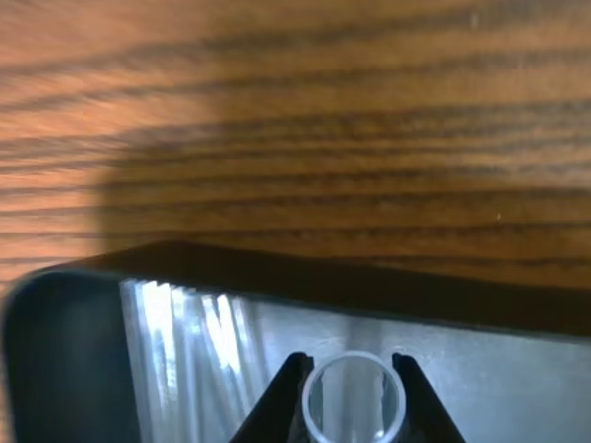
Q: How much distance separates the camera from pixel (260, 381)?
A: Estimated at 0.142 m.
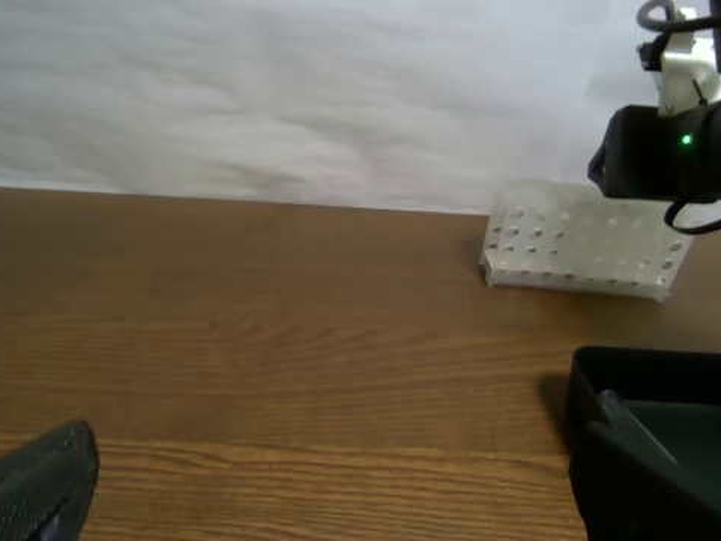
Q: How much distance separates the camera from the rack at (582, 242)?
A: Estimated at 0.471 m.
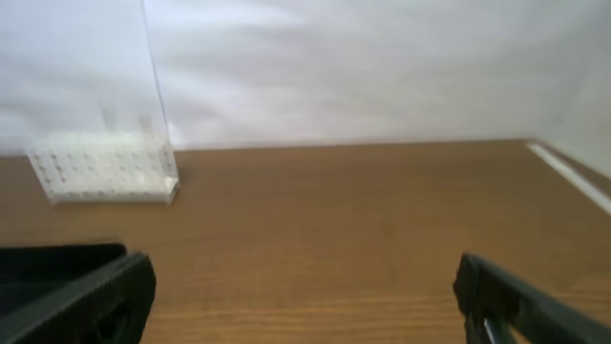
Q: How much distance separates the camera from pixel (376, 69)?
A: Estimated at 0.568 m.
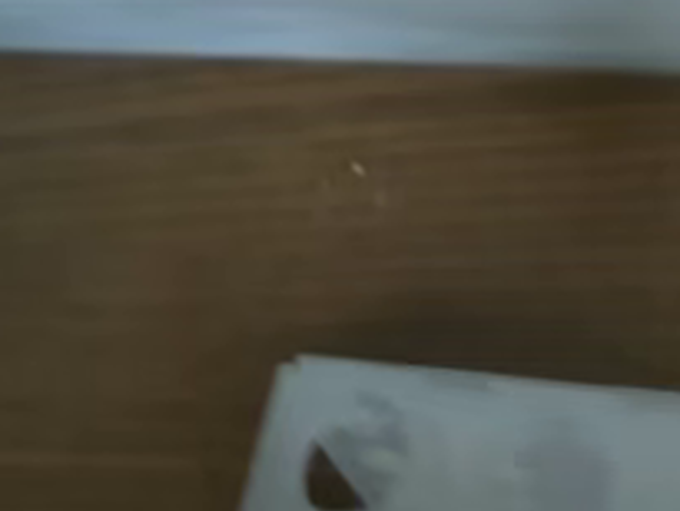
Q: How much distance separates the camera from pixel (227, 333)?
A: Estimated at 0.287 m.
